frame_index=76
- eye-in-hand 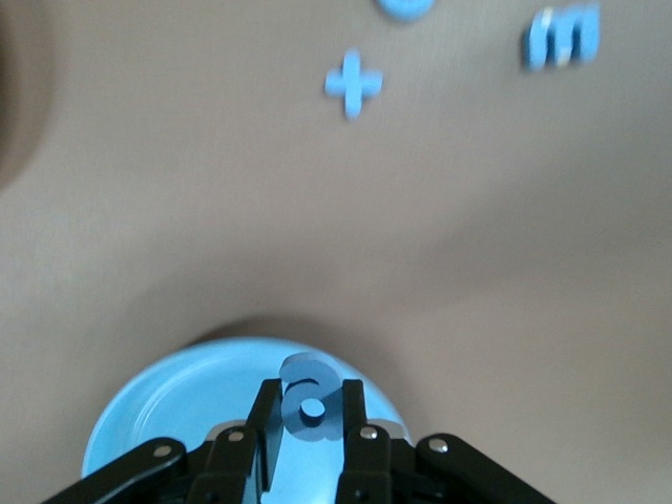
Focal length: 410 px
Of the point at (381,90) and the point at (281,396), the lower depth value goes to the point at (281,396).
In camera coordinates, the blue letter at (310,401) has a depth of 0.155 metres.
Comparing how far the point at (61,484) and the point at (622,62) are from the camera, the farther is the point at (61,484).
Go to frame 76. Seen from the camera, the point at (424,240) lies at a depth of 0.242 metres.
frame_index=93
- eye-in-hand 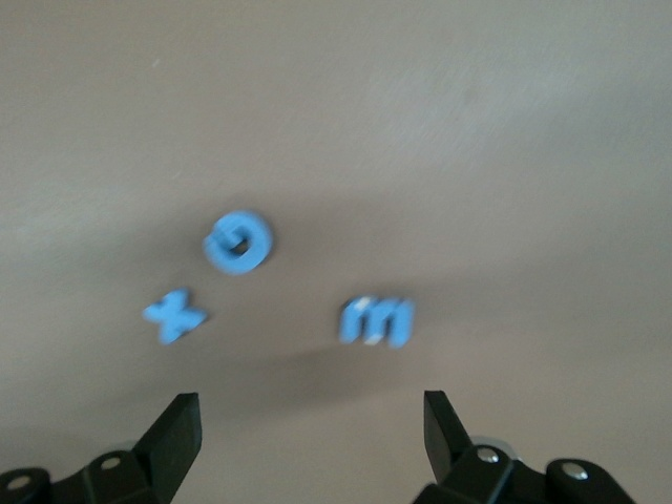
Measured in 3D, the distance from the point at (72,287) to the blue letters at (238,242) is 0.102 metres.
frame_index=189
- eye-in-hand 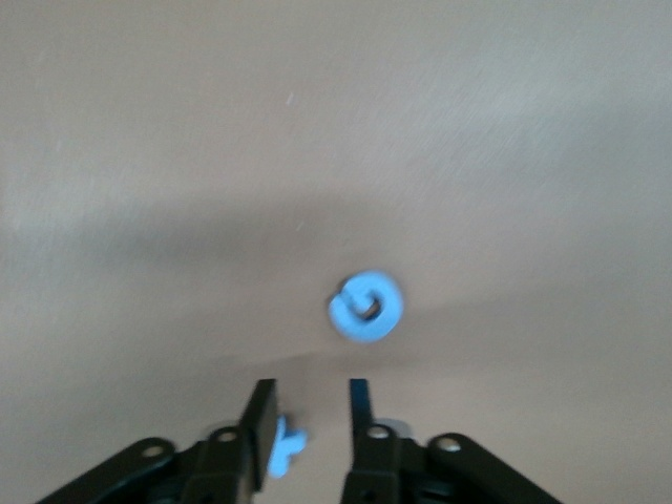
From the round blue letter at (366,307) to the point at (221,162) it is 0.095 metres.
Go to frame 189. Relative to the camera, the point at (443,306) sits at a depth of 0.198 metres.
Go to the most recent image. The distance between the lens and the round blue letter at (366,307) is 0.191 metres.
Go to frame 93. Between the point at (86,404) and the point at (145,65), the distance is 0.199 metres.
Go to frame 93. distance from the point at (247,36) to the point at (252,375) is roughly 0.185 metres
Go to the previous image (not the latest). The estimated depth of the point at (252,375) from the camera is 0.239 metres.
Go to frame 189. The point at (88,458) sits 0.210 metres from the camera.
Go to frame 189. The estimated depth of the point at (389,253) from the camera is 0.193 metres.
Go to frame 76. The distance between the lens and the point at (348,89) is 0.217 metres.
